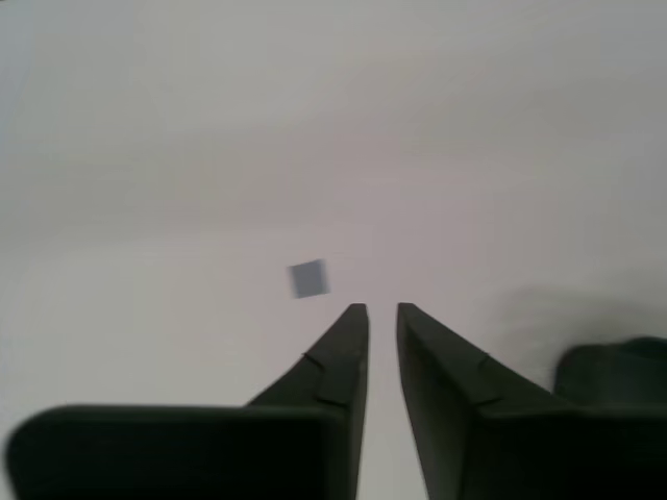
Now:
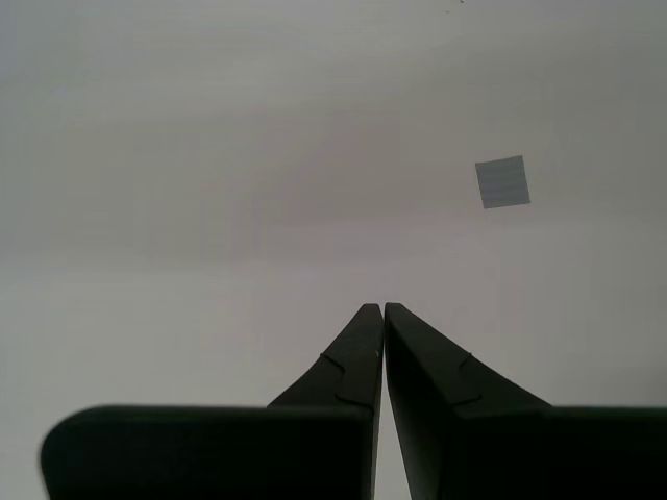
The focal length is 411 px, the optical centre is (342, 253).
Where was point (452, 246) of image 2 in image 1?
[280, 326]
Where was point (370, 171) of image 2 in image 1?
[221, 275]
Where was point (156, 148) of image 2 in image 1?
[69, 265]
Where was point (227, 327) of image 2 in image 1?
[120, 394]
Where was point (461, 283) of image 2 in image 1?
[286, 353]
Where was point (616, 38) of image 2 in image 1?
[392, 172]
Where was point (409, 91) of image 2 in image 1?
[248, 216]
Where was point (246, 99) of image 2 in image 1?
[133, 227]
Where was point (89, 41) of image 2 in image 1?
[21, 189]
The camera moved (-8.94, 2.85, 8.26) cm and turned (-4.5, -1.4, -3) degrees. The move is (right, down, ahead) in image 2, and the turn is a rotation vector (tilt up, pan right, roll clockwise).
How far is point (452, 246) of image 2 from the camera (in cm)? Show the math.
Match in image 1: (280, 326)
Lens distortion: small
With the camera's turn undone = (280, 326) rotated by (4.5, 1.4, 3) degrees = (288, 290)
Parallax in x = 288 − 452 = -164 px
Pixels from centre = 288 − 342 = -54 px
Depth = (focal length × move right − pixels from centre × move ahead) / parallax = (411 × (-8.94) − (-54) × 8.26) / (-164) = (-3674.34 − (-446.04)) / (-164) = -3228.3 / (-164) = 19.7 cm
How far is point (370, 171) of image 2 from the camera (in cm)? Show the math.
Match in image 1: (221, 275)
Lens distortion: small
With the camera's turn undone = (221, 275) rotated by (4.5, 1.4, 3) degrees = (232, 237)
Parallax in x = 232 − 370 = -138 px
Pixels from centre = 232 − 342 = -110 px
Depth = (focal length × move right − pixels from centre × move ahead) / parallax = (411 × (-8.94) − (-110) × 8.26) / (-138) = (-3674.34 − (-908.6)) / (-138) = -2765.74 / (-138) = 20.0 cm
